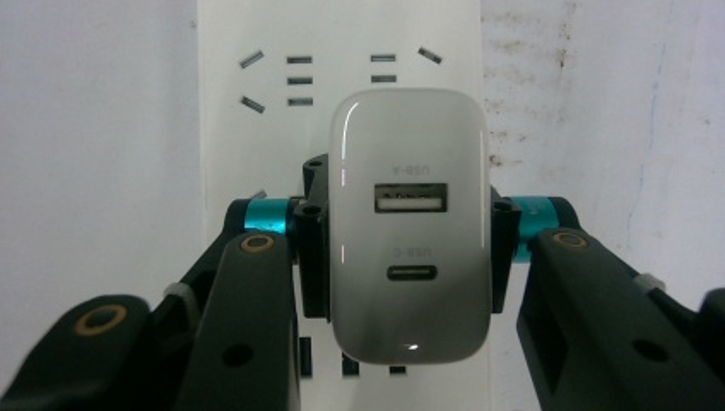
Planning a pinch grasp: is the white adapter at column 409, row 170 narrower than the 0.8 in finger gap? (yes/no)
no
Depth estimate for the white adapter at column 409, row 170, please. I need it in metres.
~0.082 m
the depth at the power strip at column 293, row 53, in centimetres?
~11.1 cm
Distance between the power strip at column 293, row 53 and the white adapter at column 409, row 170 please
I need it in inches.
~2.2 in
